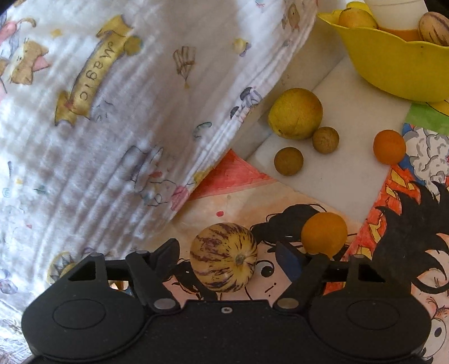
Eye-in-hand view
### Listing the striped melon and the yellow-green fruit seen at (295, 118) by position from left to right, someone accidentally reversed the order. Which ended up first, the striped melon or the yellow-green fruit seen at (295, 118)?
the yellow-green fruit

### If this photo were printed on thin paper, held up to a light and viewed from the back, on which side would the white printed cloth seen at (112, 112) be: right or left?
right

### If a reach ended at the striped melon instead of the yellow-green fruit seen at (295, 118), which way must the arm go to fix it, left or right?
right

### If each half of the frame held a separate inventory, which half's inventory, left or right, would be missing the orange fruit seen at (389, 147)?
left

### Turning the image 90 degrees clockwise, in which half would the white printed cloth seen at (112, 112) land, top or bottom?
top

